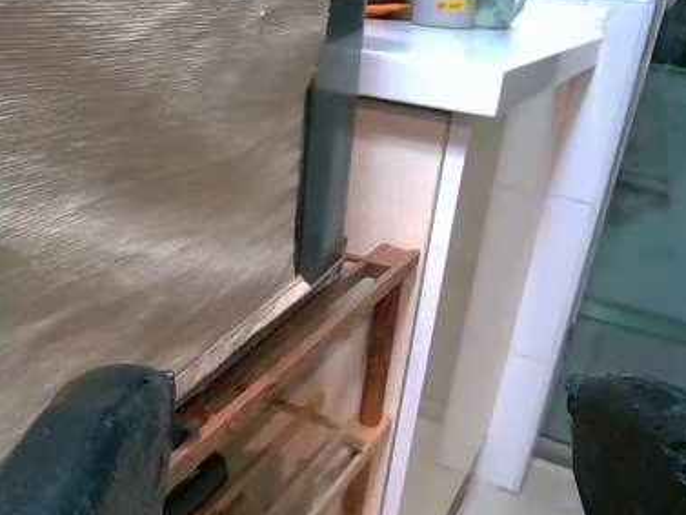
**Question:** How far from the camera would you say the spot at pixel (106,204) is (inches)? Roughly is fine. Say it as you would aloud.
**Answer:** Eleven inches.

**Question:** How far from the camera would you say the spot at pixel (290,319) is (inches)? Roughly is fine. Say it as you would aloud.
**Answer:** Twenty inches.

**Question:** How far from the camera would you say the spot at pixel (472,144) is (inches)? Roughly is fine. Say it as you would aloud.
**Answer:** Twenty-five inches.

